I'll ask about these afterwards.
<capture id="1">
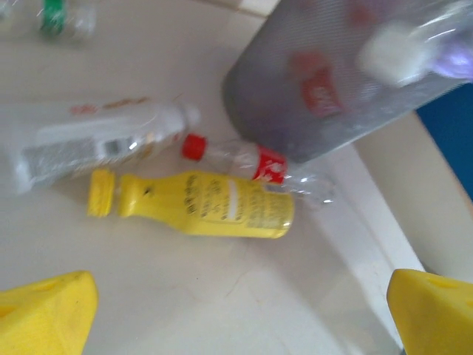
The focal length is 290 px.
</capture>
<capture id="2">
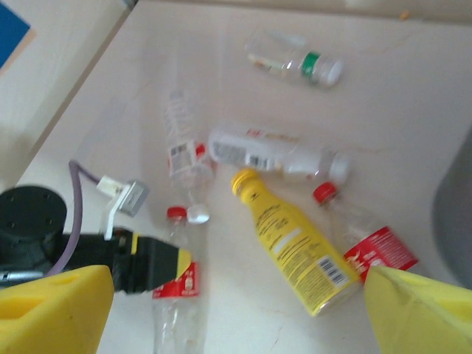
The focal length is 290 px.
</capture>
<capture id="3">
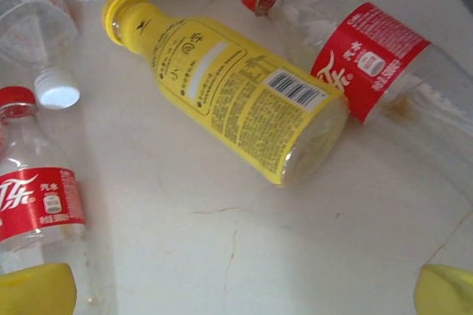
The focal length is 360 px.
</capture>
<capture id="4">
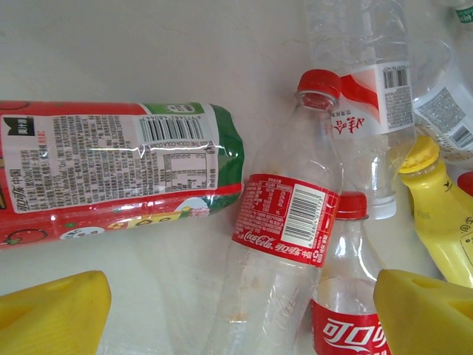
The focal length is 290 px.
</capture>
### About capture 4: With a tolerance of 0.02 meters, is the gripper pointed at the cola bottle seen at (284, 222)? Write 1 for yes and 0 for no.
0

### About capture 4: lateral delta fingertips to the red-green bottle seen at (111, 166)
Around 0.050 meters to the left.

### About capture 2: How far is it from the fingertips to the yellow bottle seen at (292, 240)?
Approximately 0.242 meters.

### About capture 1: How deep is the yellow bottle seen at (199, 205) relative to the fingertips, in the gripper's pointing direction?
0.166 meters more.

